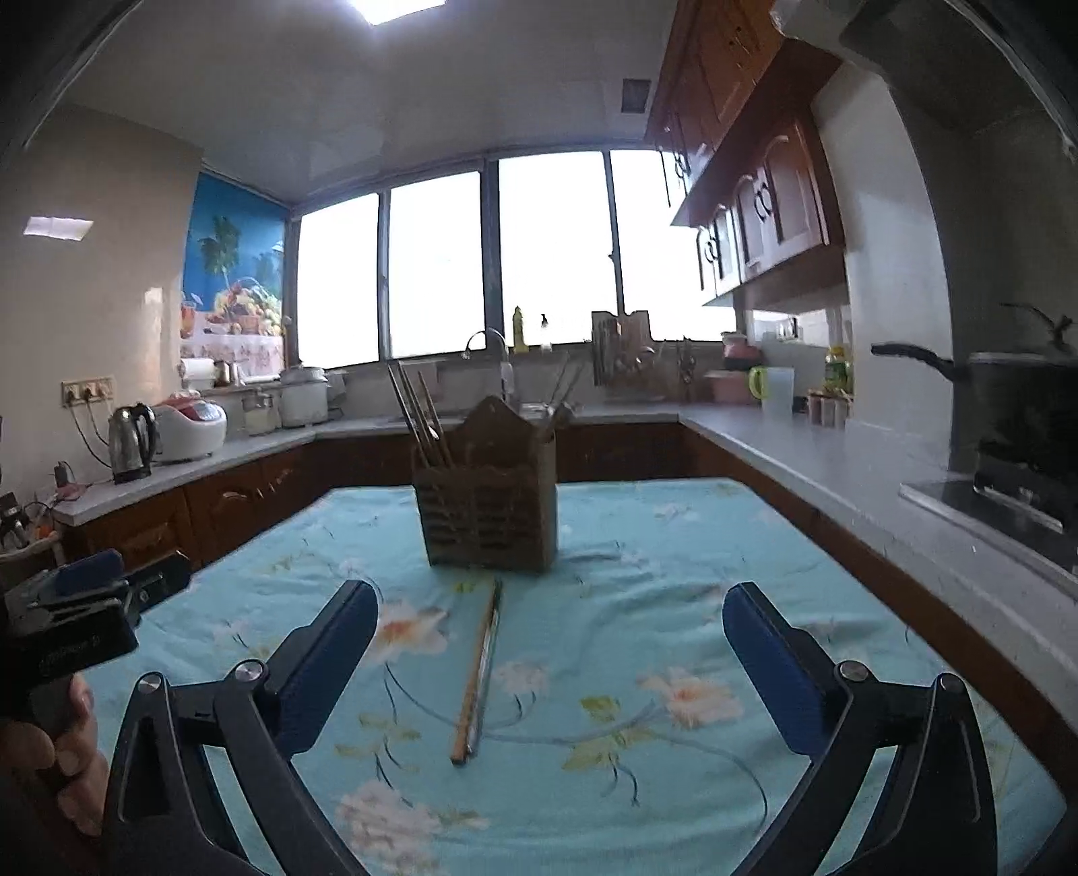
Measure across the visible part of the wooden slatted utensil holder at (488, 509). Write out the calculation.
Real size ≈ 18.7 cm
Edges: (482, 401), (486, 567)
Size in the image = √((486 - 482)² + (567 - 401)²) = 166 px
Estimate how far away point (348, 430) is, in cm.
152.3
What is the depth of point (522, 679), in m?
0.26
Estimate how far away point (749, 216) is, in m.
1.09
